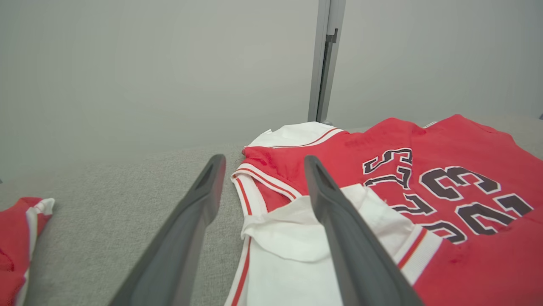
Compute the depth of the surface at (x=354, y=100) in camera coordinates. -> 65.3 centimetres.
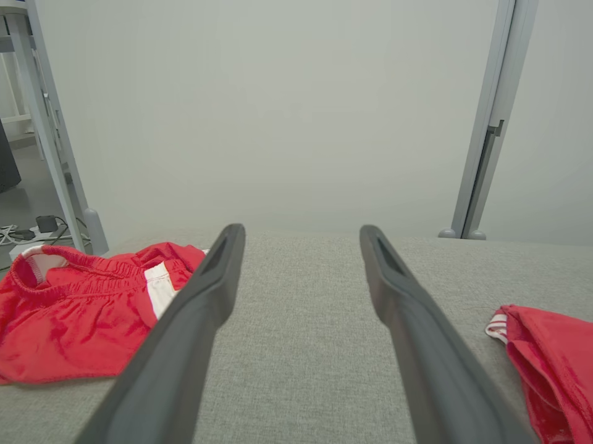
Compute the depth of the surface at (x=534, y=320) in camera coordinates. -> 22.7 centimetres.
